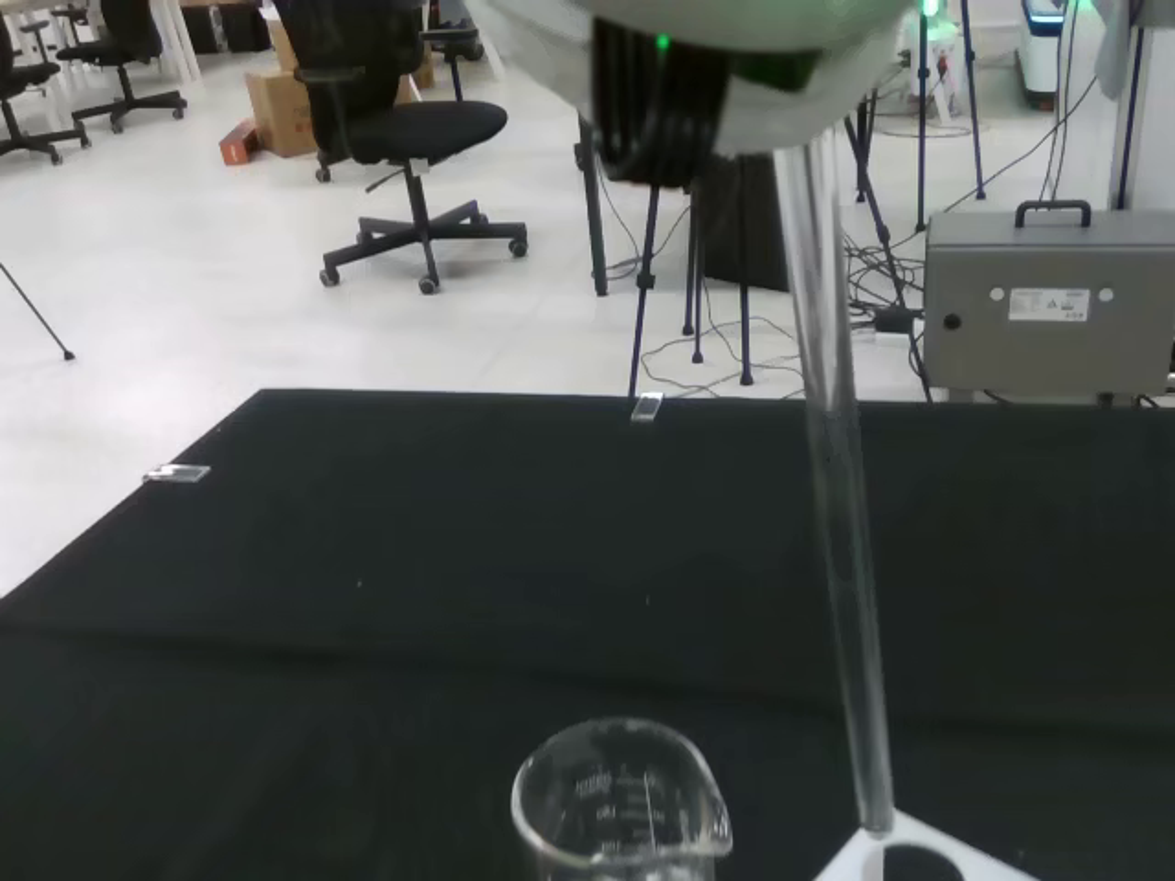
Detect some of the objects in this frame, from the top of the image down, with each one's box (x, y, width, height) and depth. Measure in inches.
- black office chair: [275, 0, 254, 294]; 126.6 in
- black office chair: [57, 0, 130, 134]; 222.4 in
- black office chair: [0, 22, 90, 143]; 199.9 in
- cardboard box: [246, 72, 72, 86]; 191.4 in
- cardboard box: [220, 119, 39, 48]; 195.5 in
- gray metal case: [925, 211, 250, 184]; 81.9 in
- glass beaker: [512, 718, 221, 163]; 16.4 in

